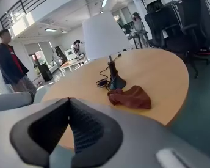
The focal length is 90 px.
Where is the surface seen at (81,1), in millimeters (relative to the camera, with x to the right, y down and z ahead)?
(-617, -2843, 2312)

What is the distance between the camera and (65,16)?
2.966 m

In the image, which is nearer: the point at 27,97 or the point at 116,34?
the point at 27,97

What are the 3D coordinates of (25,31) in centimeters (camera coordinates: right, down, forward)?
(-305.9, -195.1, 229.1)

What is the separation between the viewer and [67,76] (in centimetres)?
90.6

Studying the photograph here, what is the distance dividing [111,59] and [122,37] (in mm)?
123

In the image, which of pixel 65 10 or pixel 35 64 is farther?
pixel 35 64

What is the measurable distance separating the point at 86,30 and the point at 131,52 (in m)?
0.666

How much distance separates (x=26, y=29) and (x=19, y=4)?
3.862ft

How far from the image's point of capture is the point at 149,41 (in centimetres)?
187.2

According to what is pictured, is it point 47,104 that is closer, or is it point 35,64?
point 47,104

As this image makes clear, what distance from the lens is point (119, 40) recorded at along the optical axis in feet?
1.112

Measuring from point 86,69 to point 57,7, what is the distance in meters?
2.506

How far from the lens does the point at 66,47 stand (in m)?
5.189

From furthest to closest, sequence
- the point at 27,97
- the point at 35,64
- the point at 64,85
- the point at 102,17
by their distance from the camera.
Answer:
the point at 35,64 > the point at 64,85 > the point at 102,17 > the point at 27,97

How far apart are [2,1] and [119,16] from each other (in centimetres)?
665.4

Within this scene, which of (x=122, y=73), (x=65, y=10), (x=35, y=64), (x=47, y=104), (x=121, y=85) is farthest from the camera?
(x=35, y=64)

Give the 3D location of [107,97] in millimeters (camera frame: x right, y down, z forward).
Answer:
(14, 64, 467)

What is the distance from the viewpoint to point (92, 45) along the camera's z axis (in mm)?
350

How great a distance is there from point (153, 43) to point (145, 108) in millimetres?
1771

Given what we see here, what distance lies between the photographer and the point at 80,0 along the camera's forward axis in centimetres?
218.9

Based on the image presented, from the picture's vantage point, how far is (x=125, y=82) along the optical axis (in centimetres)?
51.0

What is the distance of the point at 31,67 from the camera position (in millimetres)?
3465
